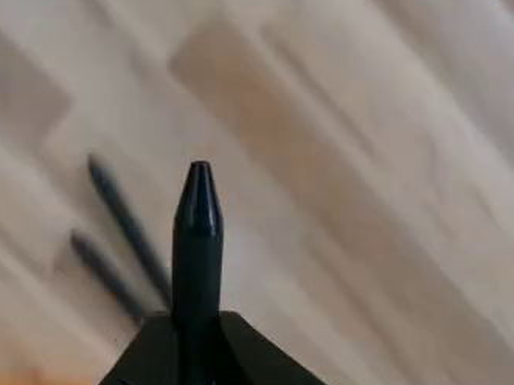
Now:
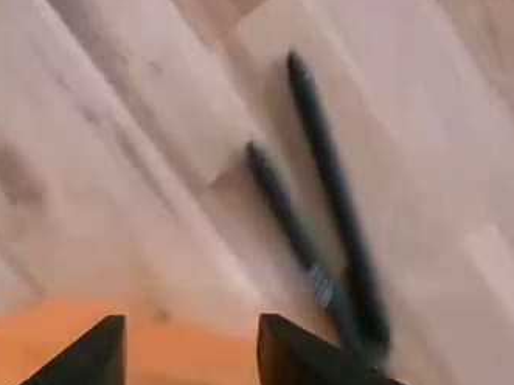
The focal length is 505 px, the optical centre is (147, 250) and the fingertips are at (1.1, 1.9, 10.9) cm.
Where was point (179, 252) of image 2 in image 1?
[37, 325]
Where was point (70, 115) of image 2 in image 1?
out of view
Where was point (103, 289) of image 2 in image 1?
out of view
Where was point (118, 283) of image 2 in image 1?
out of view
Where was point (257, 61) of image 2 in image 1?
[65, 167]
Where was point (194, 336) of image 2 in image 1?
out of view
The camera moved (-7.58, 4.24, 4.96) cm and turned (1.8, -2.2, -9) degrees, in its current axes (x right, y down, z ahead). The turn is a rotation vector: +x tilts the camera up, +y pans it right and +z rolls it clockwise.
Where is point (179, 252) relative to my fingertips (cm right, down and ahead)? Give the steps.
Same point in image 1: (37, 325)
Lens distortion: small
Corrected for the turn = (37, 325) rotated by (-1.8, 2.2, 9) degrees = (45, 324)
Shift in x = 45 - 179 = -134 px
Pixels from centre = 45 - 147 = -102 px
Depth = (focal length × move right - pixels from centre × move ahead) / shift = (505 × (-7.58) - (-102) × 4.96) / (-134) = (-3827.9 - (-505.92)) / (-134) = -3321.98 / (-134) = 24.8 cm
Right of the camera = (x - centre x) × depth / focal length = (179 - 147) × 24.8 / 505 = 1.6 cm
Down from the camera = (y - centre y) × depth / focal length = (252 - 250) × 24.8 / 505 = 0.1 cm
From the fingertips = (right, down, depth) - fingertips = (1.6, 0.1, 24.8) - (1.1, 1.9, 10.9) = (0.5, -1.8, 13.9) cm
Between the fingers? no
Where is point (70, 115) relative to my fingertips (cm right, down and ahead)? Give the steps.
Same point in image 1: out of view, so can't triangulate
Depth by eye ≈ 24.2 cm
Right of the camera = (x - centre x) × depth / focal length = (70 - 147) × 24.2 / 505 = -3.7 cm
Down from the camera = (y - centre y) × depth / focal length = (115 - 250) × 24.2 / 505 = -6.5 cm
From the fingertips = (right, down, depth) - fingertips = (-3.7, -6.5, 24.2) - (1.1, 1.9, 10.9) = (-4.8, -8.4, 13.3) cm
Between the fingers? no
